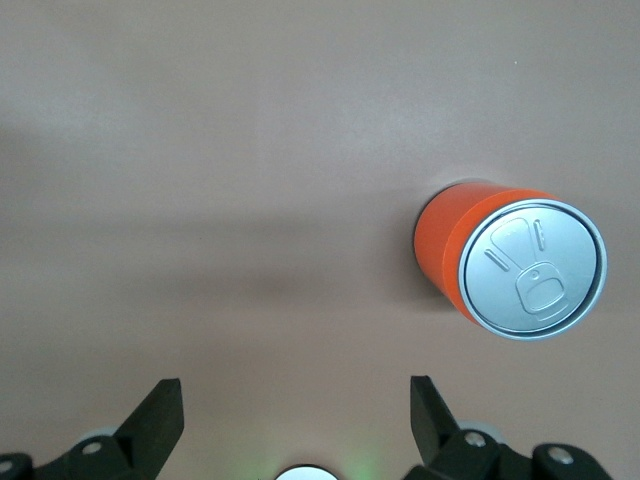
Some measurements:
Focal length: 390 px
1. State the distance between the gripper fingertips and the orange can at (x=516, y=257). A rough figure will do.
35cm.
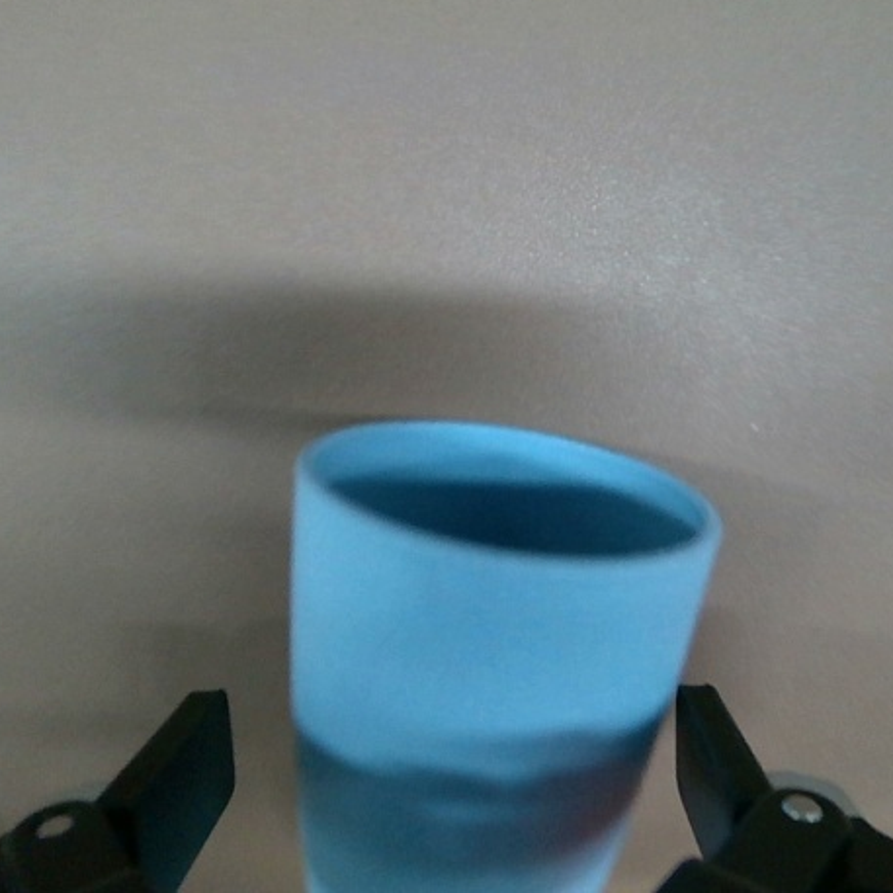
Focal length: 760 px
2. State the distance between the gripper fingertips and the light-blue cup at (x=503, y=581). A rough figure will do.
7cm.
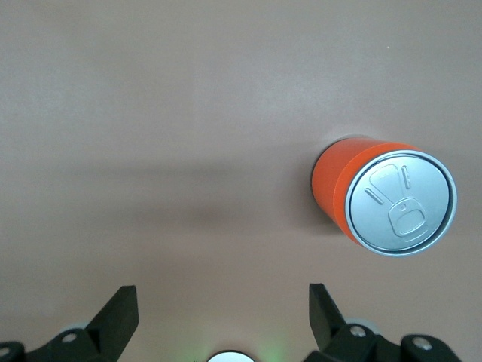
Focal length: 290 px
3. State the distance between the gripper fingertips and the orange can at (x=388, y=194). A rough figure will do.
35cm.
